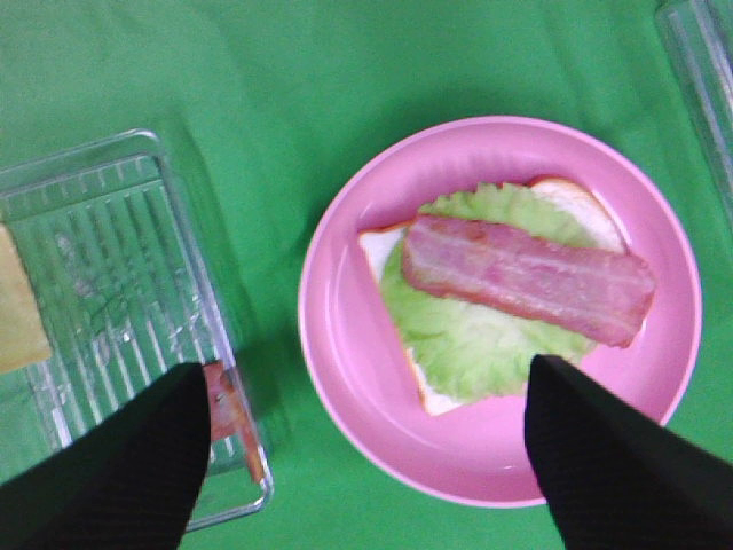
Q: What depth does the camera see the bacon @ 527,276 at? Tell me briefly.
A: Roughly 11.5 inches.
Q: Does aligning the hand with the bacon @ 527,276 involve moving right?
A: Yes.
